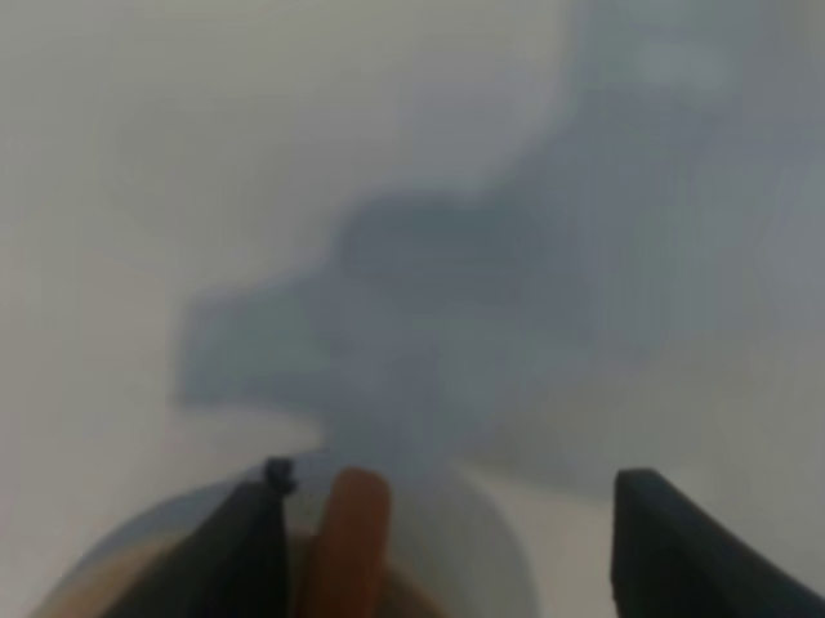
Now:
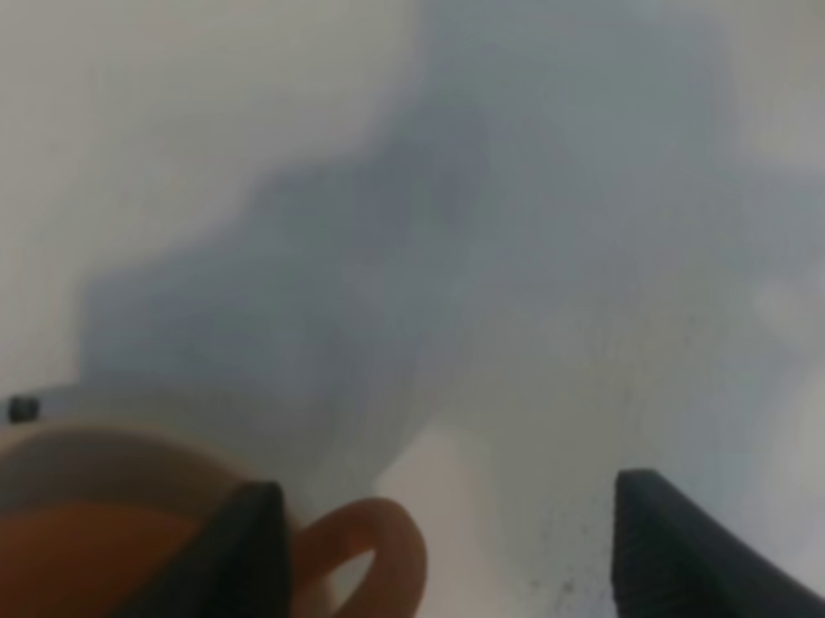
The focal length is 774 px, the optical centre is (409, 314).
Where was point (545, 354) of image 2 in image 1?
[801, 438]
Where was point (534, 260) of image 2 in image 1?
[790, 337]
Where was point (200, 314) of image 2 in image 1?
[448, 382]
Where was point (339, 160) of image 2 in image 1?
[587, 232]
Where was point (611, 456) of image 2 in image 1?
out of view
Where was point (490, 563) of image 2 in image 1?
out of view
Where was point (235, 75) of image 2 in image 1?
[491, 151]
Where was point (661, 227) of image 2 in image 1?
out of view
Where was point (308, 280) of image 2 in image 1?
[552, 351]
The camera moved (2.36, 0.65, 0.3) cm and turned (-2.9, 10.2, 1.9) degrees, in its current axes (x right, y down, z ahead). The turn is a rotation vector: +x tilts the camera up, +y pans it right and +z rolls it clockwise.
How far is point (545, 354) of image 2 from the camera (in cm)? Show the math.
In image 1: (801, 438)
Lens distortion: small
Corrected for the turn = (801, 438) rotated by (2.9, -10.2, -1.9) degrees = (642, 381)
Parallax in x = 642 - 545 = 97 px
Pixels from centre = 642 - 409 = 233 px
Depth = (focal length * move right - pixels from centre * move ahead) / parallax = (774 * 2.36 - 233 * 0.3) / 97 = (1826.64 - 69.9) / 97 = 1756.74 / 97 = 18.1 cm
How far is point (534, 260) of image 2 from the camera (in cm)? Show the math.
In image 1: (790, 337)
Lens distortion: small
Corrected for the turn = (790, 337) rotated by (2.9, -10.2, -1.9) degrees = (631, 288)
Parallax in x = 631 - 534 = 97 px
Pixels from centre = 631 - 409 = 222 px
Depth = (focal length * move right - pixels from centre * move ahead) / parallax = (774 * 2.36 - 222 * 0.3) / 97 = (1826.64 - 66.6) / 97 = 1760.04 / 97 = 18.1 cm
